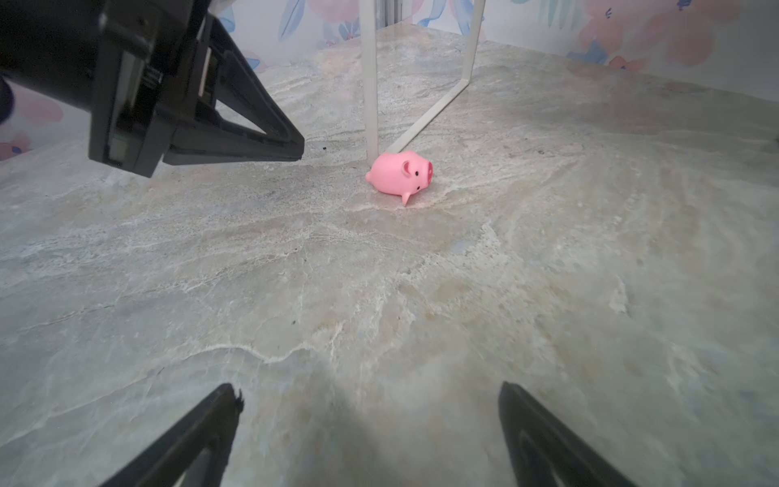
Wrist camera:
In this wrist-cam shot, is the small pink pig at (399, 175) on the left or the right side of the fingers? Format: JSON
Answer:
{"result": "right"}
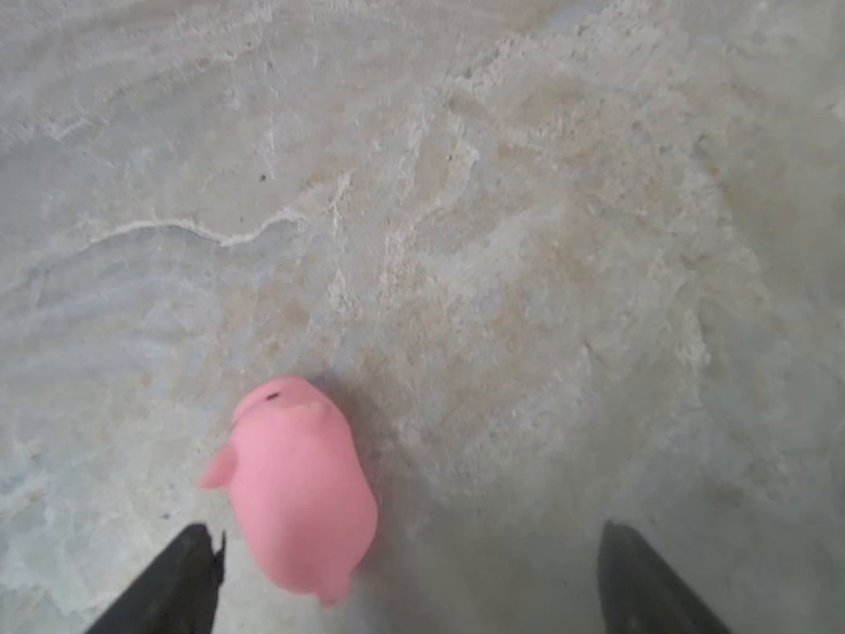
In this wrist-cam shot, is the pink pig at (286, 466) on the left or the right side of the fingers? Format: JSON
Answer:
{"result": "left"}
